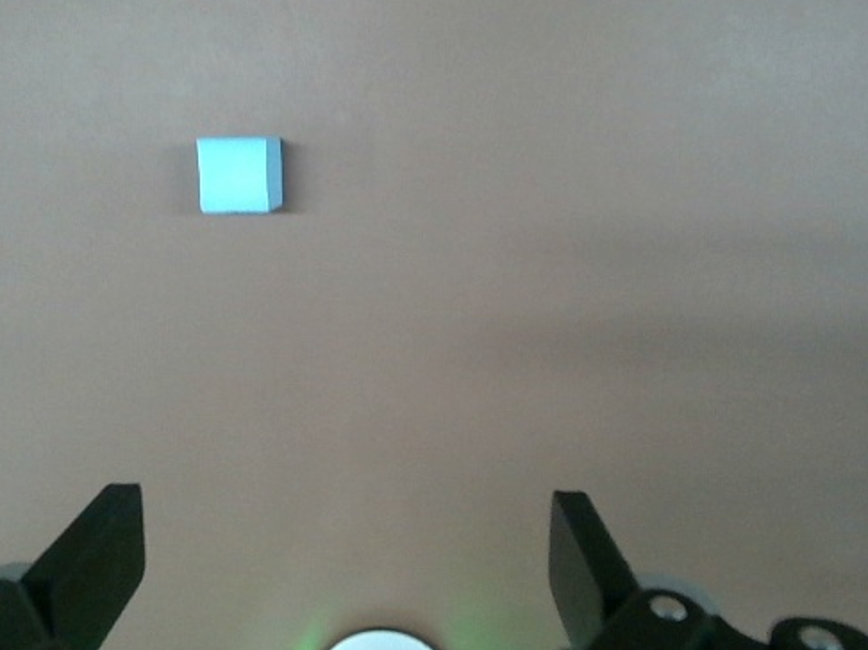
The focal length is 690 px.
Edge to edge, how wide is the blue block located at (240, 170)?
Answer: 0.069 metres.
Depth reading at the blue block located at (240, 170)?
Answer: 0.573 metres.
